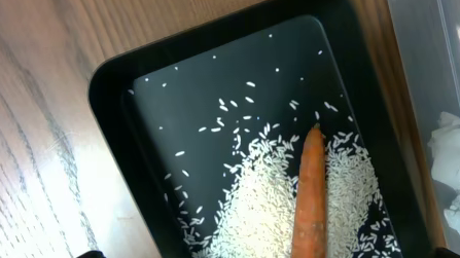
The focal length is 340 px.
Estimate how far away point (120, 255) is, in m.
0.267
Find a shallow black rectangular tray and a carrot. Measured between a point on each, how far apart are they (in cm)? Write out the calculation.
Shallow black rectangular tray: pixel (148, 114), depth: about 25.4 cm
Carrot: pixel (310, 232), depth: about 25.6 cm
Difference across the image: about 15.3 cm
Depth difference = 25.6 - 25.4 = 0.2 cm
Total distance = sqrt(difference across the image^2 + depth difference^2) = sqrt(15.3^2 + 0.2^2) = 15.3 cm
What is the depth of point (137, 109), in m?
0.253
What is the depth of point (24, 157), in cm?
24.8
